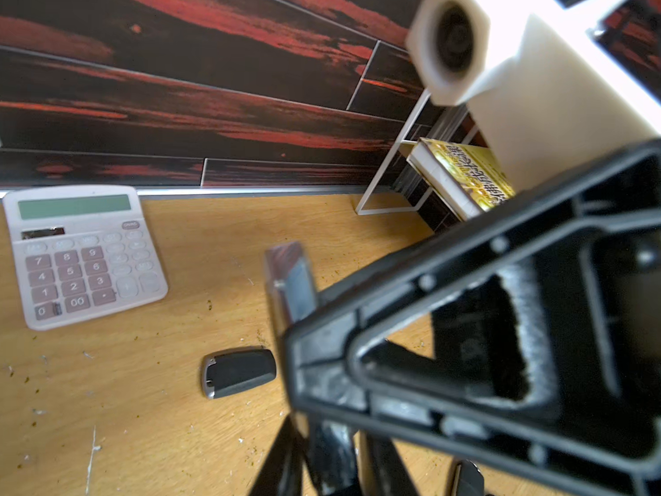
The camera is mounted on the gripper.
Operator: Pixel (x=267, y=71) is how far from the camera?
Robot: approximately 42.4cm
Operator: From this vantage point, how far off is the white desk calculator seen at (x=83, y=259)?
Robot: approximately 31.2cm
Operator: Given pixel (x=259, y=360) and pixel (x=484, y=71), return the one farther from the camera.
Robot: pixel (x=259, y=360)
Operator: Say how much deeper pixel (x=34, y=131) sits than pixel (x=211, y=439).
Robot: approximately 7.0cm
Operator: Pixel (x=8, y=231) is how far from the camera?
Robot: approximately 31.8cm
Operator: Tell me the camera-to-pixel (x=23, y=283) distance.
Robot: approximately 27.7cm
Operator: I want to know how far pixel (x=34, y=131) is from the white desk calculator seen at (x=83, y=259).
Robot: approximately 16.3cm
